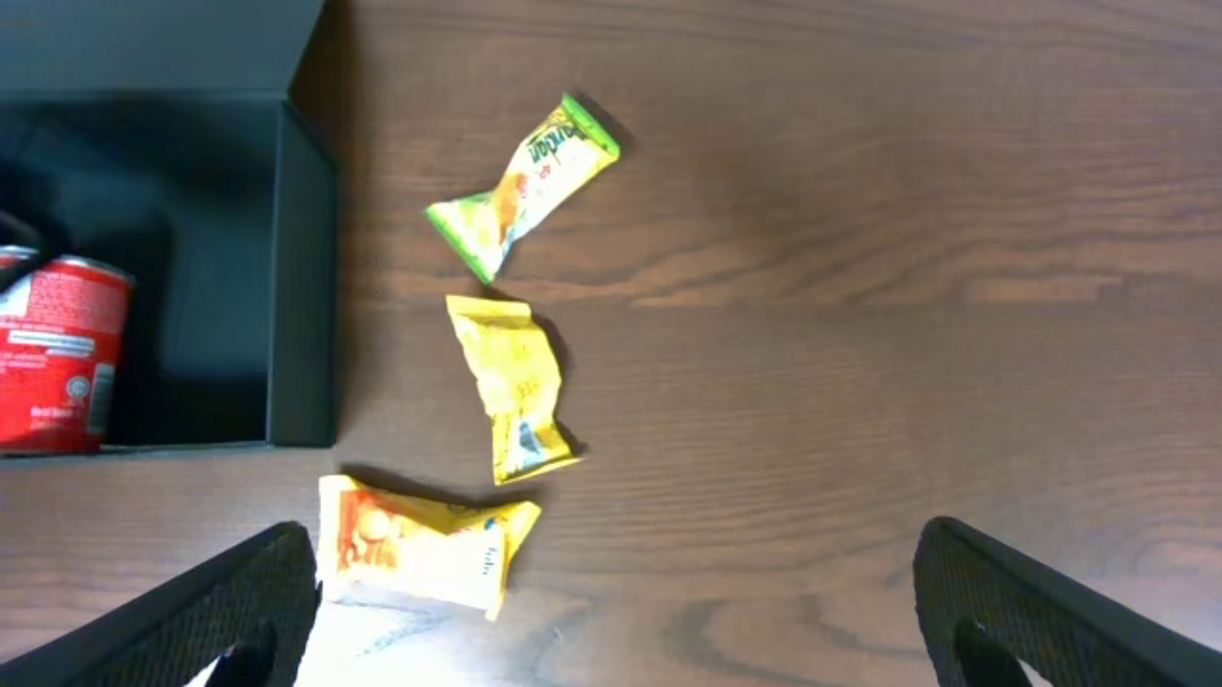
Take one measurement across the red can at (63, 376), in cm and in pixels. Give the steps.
Physical size ≈ 9.8 cm
Edges: (61, 451), (67, 256)
Apparent size = √((67 - 61)² + (451 - 256)²) = 195 px
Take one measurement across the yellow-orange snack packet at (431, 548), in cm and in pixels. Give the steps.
Physical size ≈ 10.4 cm
Edges: (320, 534), (511, 559)
Apparent size = √((511 - 320)² + (559 - 534)²) = 193 px
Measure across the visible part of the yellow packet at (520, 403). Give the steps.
Physical size ≈ 10.6 cm
Edges: (493, 302), (540, 473)
Apparent size = √((540 - 493)² + (473 - 302)²) = 177 px
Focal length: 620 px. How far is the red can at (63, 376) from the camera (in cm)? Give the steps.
Distance from the camera = focal length · physical size / apparent size = 620 · 9.8 / 195 = 31.2 cm
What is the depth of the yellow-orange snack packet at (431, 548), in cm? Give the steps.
Distance from the camera = focal length · physical size / apparent size = 620 · 10.4 / 193 = 33.4 cm
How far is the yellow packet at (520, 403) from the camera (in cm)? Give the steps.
Distance from the camera = focal length · physical size / apparent size = 620 · 10.6 / 177 = 37.1 cm
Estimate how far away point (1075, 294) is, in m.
0.422
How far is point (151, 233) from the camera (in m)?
0.377
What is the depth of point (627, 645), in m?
0.360
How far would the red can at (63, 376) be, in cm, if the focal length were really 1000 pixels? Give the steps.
Distance from the camera = focal length · physical size / apparent size = 1000 · 9.8 / 195 = 50.3 cm
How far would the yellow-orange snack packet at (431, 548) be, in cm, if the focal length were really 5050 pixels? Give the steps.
Distance from the camera = focal length · physical size / apparent size = 5050 · 10.4 / 193 = 272.1 cm
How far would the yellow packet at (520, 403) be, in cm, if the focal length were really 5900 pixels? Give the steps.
Distance from the camera = focal length · physical size / apparent size = 5900 · 10.6 / 177 = 353.3 cm
